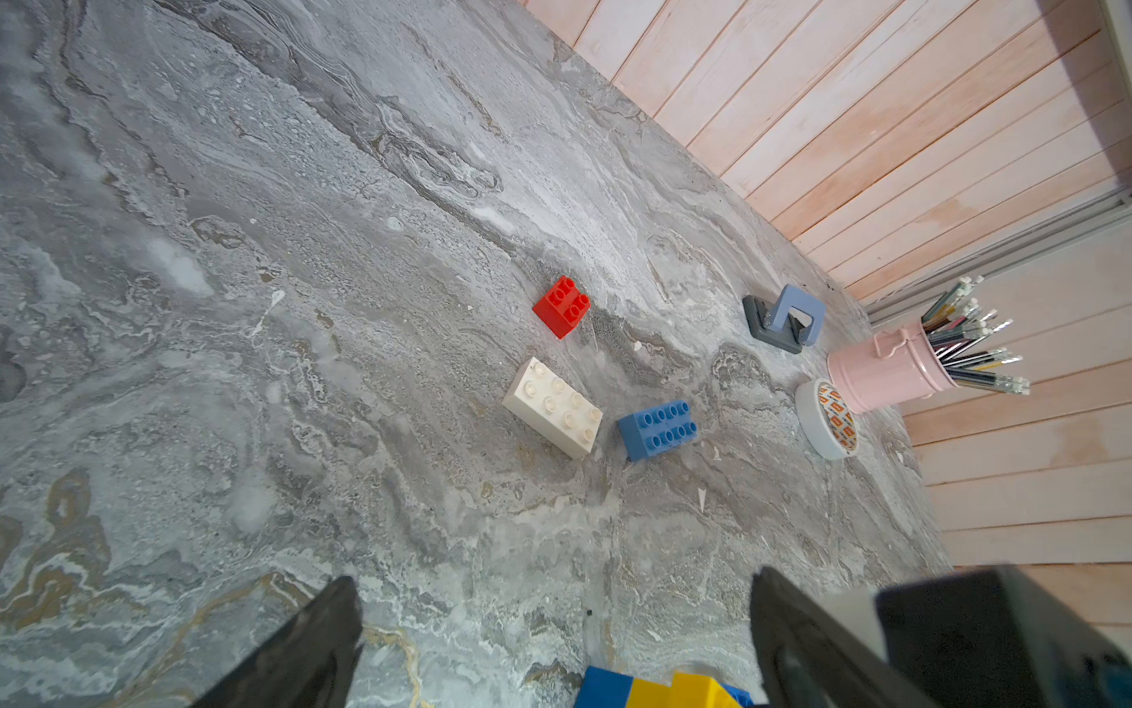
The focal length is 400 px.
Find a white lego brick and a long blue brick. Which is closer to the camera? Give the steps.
White lego brick: at (540, 399), depth ≈ 25.3 cm
Long blue brick: at (658, 429), depth ≈ 30.3 cm
Comparison: 25.3 < 30.3
Closer to the camera: white lego brick
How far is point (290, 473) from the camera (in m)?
0.184
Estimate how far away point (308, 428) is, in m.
0.194
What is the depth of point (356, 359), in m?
0.219
